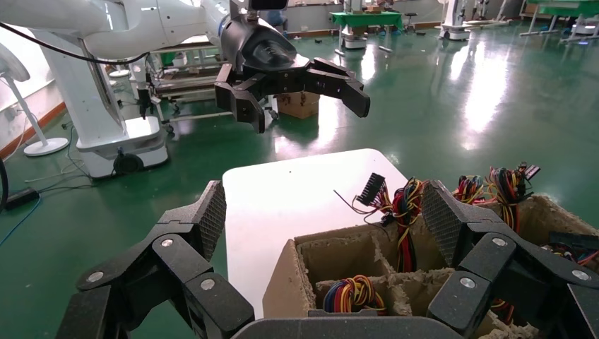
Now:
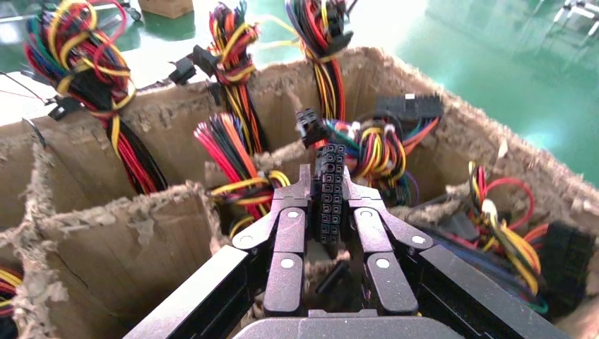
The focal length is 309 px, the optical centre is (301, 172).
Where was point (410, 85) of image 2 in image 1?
[572, 225]
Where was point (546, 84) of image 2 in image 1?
out of view
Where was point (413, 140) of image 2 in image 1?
[581, 261]
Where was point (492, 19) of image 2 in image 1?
out of view
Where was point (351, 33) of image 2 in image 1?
[531, 192]
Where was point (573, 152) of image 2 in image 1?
out of view
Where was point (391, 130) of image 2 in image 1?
[569, 254]
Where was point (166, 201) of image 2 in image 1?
[443, 274]
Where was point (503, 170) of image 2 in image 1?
out of view
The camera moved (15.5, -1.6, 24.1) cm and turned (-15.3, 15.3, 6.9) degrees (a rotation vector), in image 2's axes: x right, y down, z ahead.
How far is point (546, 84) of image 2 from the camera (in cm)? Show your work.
In image 1: out of view, so can't triangulate
Depth by eye: about 231.0 cm
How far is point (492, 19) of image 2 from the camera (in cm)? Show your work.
In image 1: out of view, so can't triangulate
Depth by eye: about 307.3 cm
